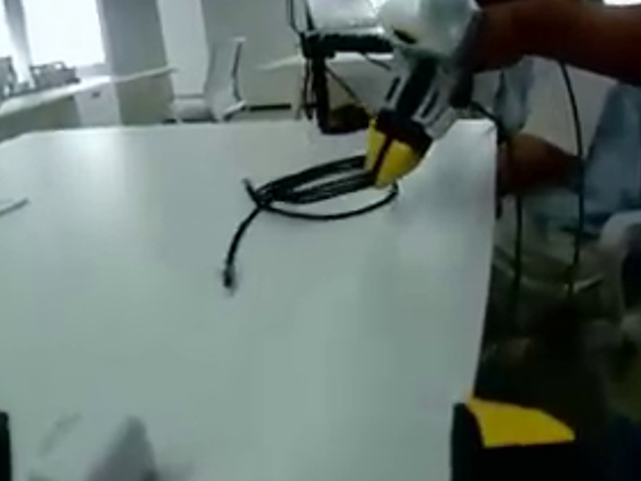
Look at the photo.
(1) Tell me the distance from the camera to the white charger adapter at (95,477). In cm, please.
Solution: 14.9
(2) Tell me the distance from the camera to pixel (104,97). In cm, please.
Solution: 306.6
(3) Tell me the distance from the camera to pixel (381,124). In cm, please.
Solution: 43.8
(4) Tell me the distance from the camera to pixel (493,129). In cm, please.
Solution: 69.0
